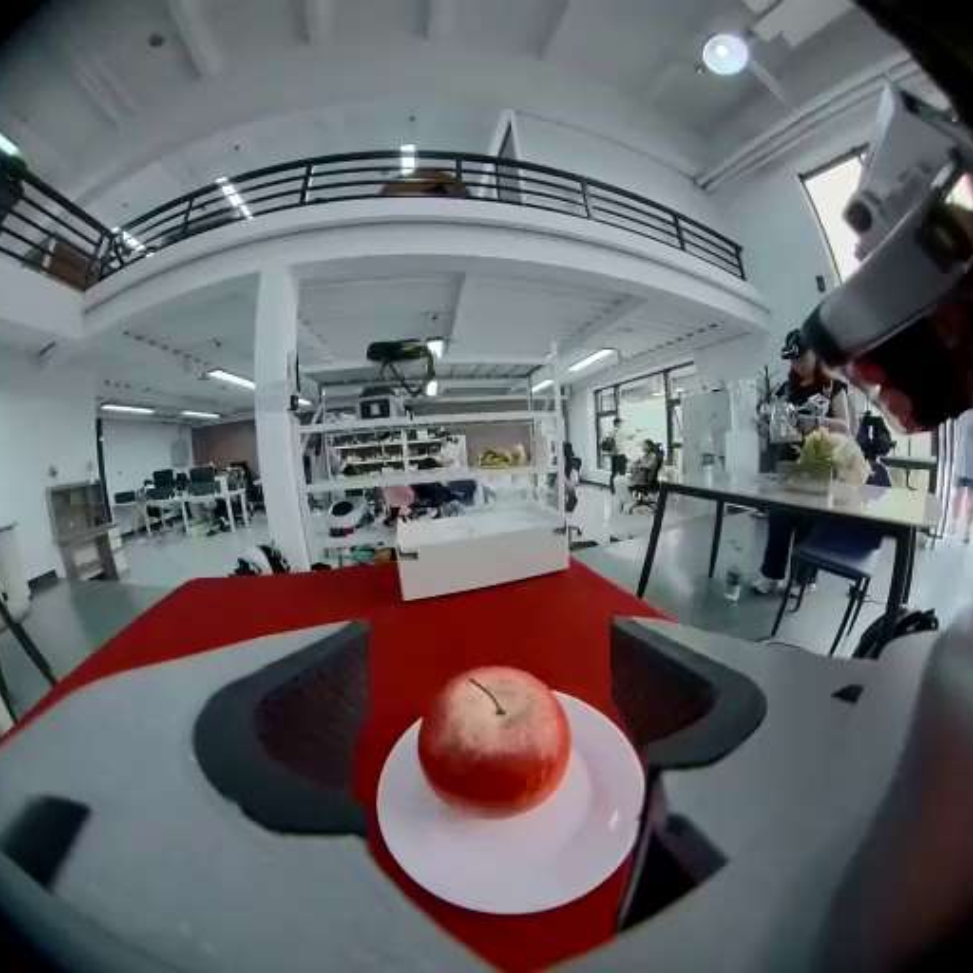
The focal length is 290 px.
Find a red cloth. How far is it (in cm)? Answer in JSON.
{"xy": [544, 626], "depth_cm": 30.2}
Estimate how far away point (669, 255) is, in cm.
208.9
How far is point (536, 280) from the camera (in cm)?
257.0
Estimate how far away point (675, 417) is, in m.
4.854
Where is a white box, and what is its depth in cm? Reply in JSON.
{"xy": [502, 546], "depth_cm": 39.9}
